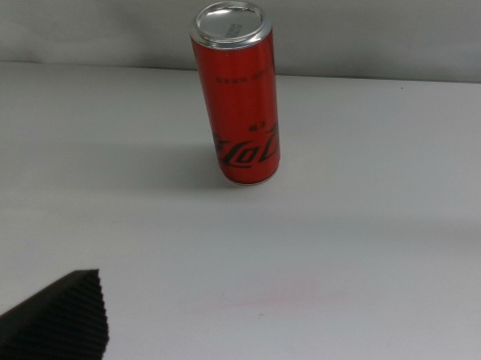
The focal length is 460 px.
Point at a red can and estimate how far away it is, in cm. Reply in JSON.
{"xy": [232, 26], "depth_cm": 31.9}
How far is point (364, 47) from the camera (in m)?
0.510
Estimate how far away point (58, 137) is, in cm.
46.9
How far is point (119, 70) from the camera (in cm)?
54.5
